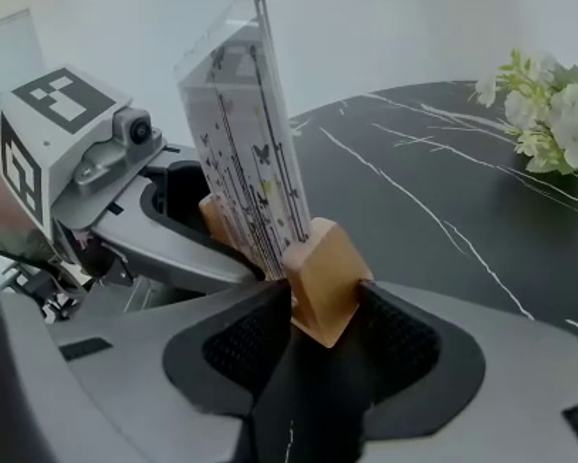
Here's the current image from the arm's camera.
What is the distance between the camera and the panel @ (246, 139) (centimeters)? 7.9 cm
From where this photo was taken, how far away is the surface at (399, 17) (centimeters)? 26.4 cm
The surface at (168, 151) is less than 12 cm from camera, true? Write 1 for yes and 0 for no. 0
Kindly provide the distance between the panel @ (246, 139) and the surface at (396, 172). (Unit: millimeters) 157 mm
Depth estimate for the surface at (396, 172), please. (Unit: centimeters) 18.0 cm
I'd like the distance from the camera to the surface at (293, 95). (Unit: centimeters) 53.5 cm
